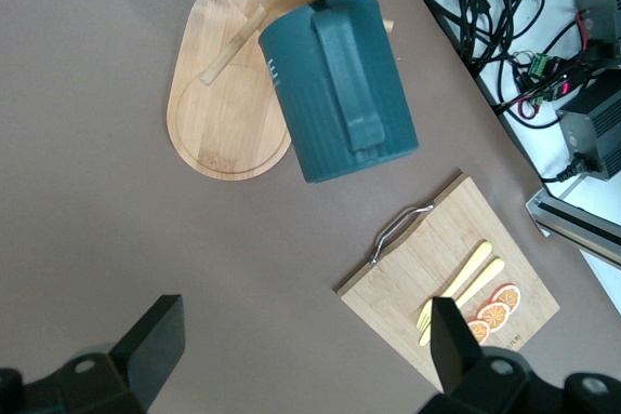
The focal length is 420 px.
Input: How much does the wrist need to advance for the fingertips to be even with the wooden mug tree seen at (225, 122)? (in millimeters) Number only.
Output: 297
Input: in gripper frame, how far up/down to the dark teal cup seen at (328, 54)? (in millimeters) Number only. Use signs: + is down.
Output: -112
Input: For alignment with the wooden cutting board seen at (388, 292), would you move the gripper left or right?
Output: right
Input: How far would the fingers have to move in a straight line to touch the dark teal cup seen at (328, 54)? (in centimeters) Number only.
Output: 12.7
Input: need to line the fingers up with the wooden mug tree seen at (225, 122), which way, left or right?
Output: left
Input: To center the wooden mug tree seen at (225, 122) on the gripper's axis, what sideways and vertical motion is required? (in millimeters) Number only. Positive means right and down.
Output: [-107, -79]
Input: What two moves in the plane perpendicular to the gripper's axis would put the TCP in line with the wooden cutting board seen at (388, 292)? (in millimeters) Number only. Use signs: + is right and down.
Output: [85, 151]
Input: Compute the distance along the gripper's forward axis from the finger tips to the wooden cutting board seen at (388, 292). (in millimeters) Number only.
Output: 396
